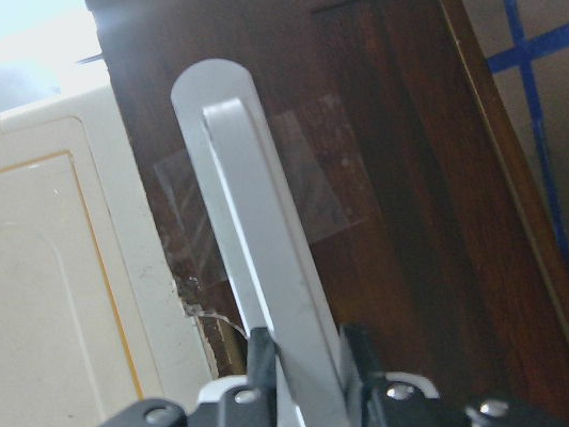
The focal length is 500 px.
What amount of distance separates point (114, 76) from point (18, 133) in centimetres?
12.3

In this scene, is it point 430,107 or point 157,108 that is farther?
point 430,107

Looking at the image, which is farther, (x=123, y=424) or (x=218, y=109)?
(x=218, y=109)

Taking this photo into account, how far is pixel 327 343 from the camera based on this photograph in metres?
0.15

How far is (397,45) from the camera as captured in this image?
0.29 m

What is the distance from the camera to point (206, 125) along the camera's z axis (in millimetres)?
151

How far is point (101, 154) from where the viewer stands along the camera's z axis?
27.6 cm

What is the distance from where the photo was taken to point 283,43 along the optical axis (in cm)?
18.6

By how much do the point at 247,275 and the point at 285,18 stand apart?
0.10 metres

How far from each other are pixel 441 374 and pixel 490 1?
0.669ft

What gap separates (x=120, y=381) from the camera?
0.26 m

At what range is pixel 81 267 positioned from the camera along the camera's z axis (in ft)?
0.88

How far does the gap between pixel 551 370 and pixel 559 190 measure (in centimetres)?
9.9

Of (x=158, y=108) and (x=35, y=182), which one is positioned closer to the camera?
(x=158, y=108)

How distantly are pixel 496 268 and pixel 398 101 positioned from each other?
0.356ft

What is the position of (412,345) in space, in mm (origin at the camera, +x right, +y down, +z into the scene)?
(53, 54, 205)

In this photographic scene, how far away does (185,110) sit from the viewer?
0.534 feet

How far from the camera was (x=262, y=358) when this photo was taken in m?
0.13

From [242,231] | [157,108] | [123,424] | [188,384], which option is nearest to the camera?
[123,424]

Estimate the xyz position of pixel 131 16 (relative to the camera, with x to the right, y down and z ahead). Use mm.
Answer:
(-56, -73, 184)

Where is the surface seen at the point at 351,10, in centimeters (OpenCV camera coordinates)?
(3.9, -11.8, 29.3)

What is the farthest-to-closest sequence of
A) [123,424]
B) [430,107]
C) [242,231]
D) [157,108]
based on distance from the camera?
1. [430,107]
2. [157,108]
3. [242,231]
4. [123,424]
